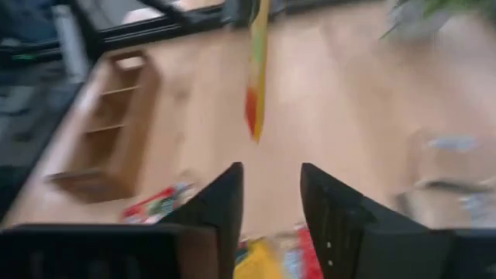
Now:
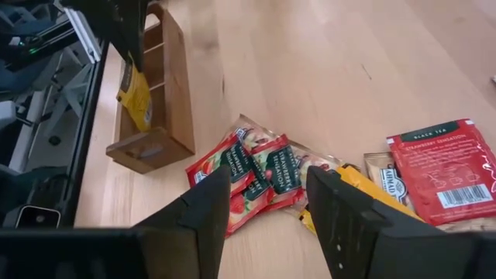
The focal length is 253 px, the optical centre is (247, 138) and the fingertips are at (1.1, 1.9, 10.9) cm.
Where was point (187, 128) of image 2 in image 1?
[135, 170]
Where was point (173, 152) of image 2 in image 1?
[115, 191]
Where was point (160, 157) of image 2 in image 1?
[103, 193]
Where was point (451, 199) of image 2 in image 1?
out of view
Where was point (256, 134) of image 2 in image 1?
[194, 190]
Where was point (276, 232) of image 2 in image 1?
out of view
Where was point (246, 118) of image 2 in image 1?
[191, 173]
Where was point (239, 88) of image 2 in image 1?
[193, 144]
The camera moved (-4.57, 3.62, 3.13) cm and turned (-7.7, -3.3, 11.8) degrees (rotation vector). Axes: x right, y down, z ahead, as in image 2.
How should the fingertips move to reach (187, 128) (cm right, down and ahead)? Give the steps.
Same point in image 1: (135, 170)
Lens distortion: small
Corrected for the turn = (135, 170) rotated by (7.7, 3.3, -11.8) degrees = (158, 156)
Shift in x = 158 - 187 = -29 px
Pixels from centre = 158 - 247 = -89 px
Depth = (focal length * move right - pixels from centre * move ahead) / shift = (253 * (-4.57) - (-89) * 3.13) / (-29) = (-1156.21 - (-278.57)) / (-29) = -877.64 / (-29) = 30.3 cm
Right of the camera = (x - centre x) * depth / focal length = (187 - 247) * 30.3 / 253 = -7.2 cm
Down from the camera = (y - centre y) * depth / focal length = (128 - 138) * 30.3 / 253 = -1.2 cm
Offset = (right, down, depth) - fingertips = (-7.2, -1.2, 30.3) - (1.1, 1.9, 10.9) = (-8.3, -3.1, 19.4) cm
Is that point where the fingertips would close? no
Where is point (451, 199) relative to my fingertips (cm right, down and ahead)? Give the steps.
Same point in image 1: out of view, so can't triangulate
Depth by eye ≈ 18.7 cm
Right of the camera ≈ 15.3 cm
Down from the camera ≈ 4.6 cm
Offset = (right, down, depth) - fingertips = (15.3, 4.6, 18.7) - (1.1, 1.9, 10.9) = (14.2, 2.7, 7.8) cm
Is that point where the fingertips would close? no
